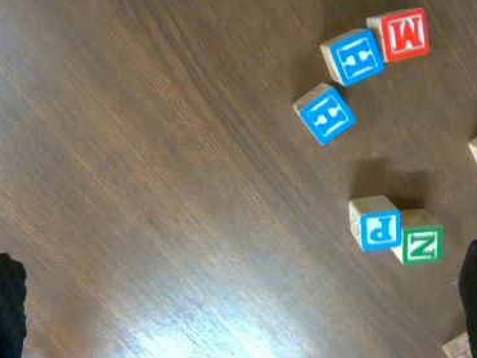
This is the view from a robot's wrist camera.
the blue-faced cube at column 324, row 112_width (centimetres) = 2.9
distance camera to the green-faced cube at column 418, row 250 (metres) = 0.314
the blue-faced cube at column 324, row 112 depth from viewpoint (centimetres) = 29.0
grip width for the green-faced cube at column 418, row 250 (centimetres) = 3.0
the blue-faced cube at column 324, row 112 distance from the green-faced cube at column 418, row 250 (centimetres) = 13.1
